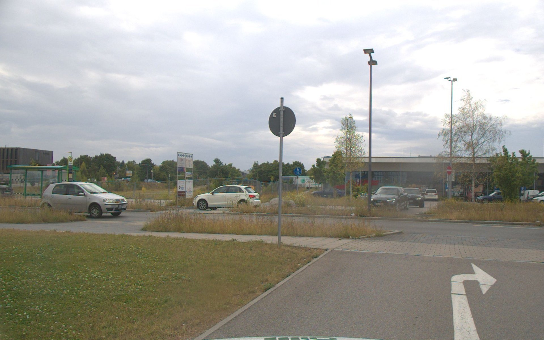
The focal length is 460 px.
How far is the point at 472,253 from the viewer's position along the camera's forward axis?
31.2 ft

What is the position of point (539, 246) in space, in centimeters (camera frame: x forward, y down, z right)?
(1169, 192, 671)

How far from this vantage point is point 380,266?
25.1 ft

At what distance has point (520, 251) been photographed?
398 inches

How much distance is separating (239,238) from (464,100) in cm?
2635

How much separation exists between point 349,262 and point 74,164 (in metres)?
30.7

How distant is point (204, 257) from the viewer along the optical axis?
8134mm

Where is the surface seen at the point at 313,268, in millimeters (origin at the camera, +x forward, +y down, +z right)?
(7438, 1567, 596)

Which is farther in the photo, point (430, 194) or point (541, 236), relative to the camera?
point (430, 194)

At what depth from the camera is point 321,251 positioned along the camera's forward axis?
9208 millimetres

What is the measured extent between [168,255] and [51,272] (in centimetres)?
211

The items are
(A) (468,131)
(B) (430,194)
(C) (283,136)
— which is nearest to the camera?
(C) (283,136)

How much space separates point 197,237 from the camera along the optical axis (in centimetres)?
1153

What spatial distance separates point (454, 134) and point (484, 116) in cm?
241

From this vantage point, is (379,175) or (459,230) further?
(379,175)

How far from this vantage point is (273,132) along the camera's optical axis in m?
9.34

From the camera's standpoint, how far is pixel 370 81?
68.6 ft

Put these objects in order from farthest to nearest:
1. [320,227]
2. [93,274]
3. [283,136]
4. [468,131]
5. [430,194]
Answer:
1. [430,194]
2. [468,131]
3. [320,227]
4. [283,136]
5. [93,274]

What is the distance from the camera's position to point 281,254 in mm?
8599

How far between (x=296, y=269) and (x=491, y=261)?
3594 millimetres

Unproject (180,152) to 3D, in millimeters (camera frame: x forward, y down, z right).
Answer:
(30614, -945, -6398)

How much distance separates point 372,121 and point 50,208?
1374 centimetres

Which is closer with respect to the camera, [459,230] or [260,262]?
[260,262]
